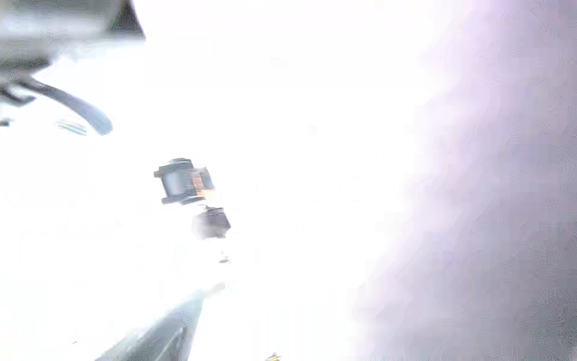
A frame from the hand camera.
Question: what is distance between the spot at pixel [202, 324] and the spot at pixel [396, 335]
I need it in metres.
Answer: 0.107 m

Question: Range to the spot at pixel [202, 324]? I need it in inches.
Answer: 4.8 in

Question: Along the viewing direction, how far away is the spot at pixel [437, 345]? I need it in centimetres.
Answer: 6.6 cm

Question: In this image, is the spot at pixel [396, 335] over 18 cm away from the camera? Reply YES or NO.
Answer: NO

